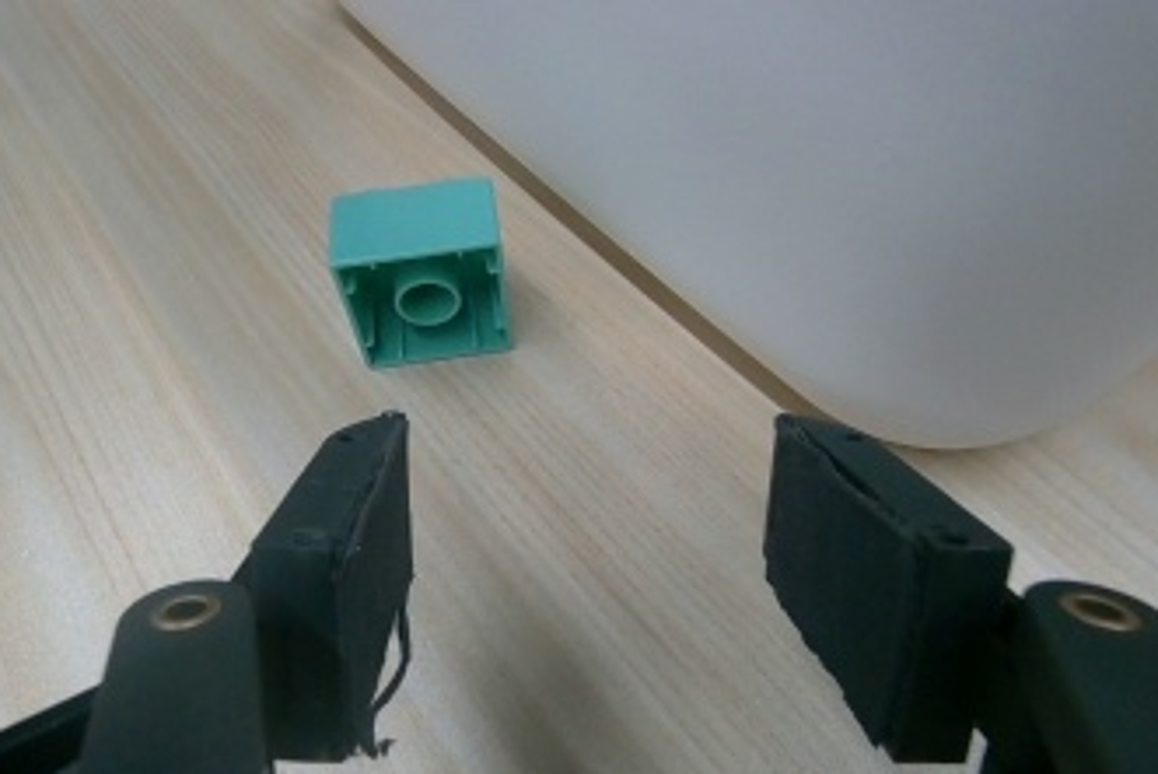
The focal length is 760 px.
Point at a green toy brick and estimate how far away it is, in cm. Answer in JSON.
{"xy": [414, 236], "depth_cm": 14.0}
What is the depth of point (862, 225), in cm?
8.9
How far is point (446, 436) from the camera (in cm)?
15.3
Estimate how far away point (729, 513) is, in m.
0.140
